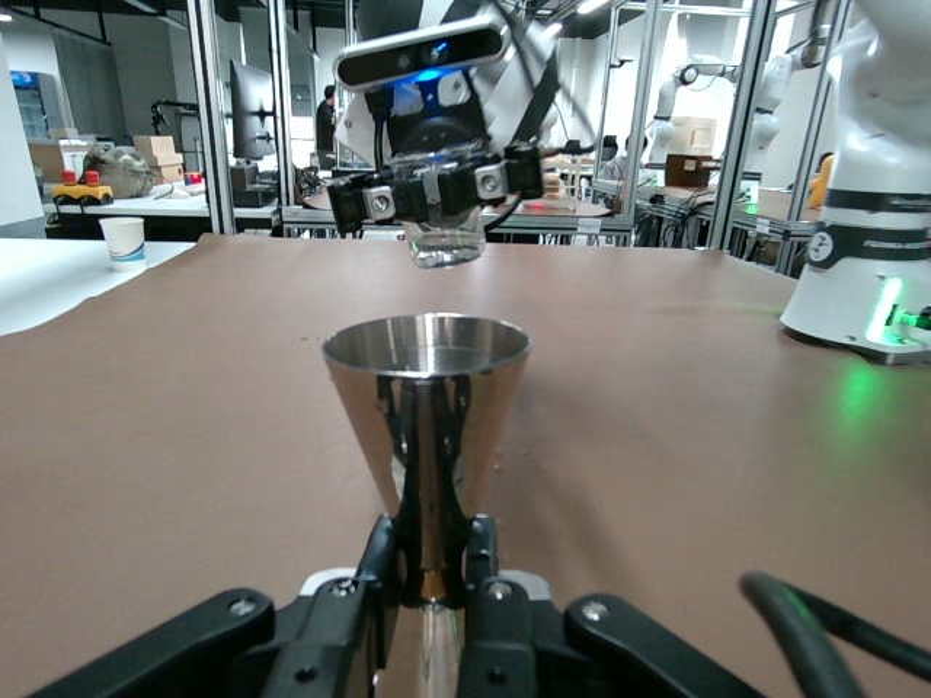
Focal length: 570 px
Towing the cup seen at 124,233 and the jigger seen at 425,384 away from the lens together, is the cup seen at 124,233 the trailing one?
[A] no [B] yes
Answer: [A]
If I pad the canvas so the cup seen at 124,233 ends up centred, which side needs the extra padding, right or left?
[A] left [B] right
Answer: [A]
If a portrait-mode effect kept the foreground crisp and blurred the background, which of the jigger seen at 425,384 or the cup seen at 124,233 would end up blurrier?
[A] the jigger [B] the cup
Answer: [B]
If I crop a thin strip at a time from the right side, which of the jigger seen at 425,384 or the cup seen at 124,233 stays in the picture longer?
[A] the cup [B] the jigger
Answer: [A]
